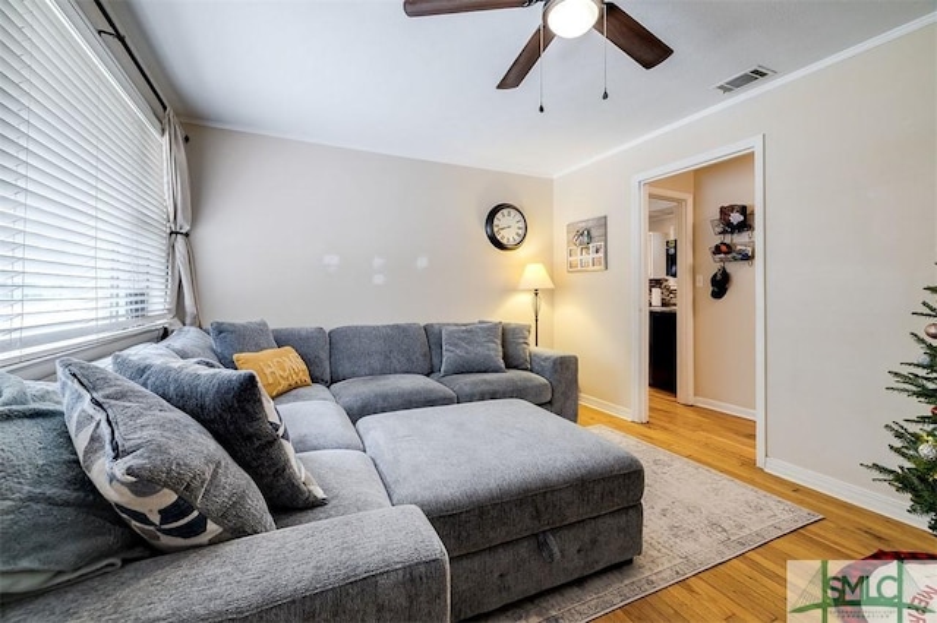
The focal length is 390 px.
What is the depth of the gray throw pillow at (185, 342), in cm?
220.3
